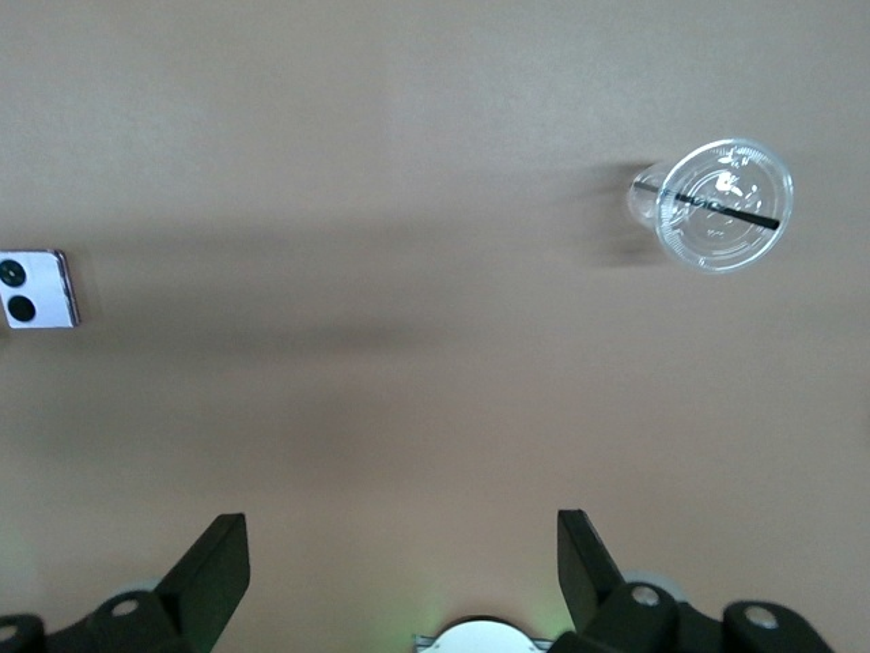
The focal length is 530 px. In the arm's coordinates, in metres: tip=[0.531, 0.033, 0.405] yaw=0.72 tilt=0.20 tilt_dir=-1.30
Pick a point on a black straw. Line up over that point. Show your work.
Black straw: pixel (768, 223)
Going straight down, the gripper lands at: (458, 272)
Error right in the picture ≈ 0.212 m
Error up in the picture ≈ 0.069 m
Picture right, in the arm's axes = (cos(yaw), sin(yaw)) = (cos(0.72), sin(0.72)) = (0.752, 0.659)
Picture up, in the arm's axes = (-sin(yaw), cos(yaw)) = (-0.659, 0.752)
Move = error right · picture right + error up · picture up = 0.212 · (0.752, 0.659) + 0.069 · (-0.659, 0.752) = (0.114, 0.192) m
New position = tip + move = (0.531, 0.033) + (0.114, 0.192) = (0.645, 0.225) m
Distance to move = √(0.114² + 0.192²) = 0.223 m
Lined up already (within 0.02 m)? 0.223 ≥ 0.02, so no
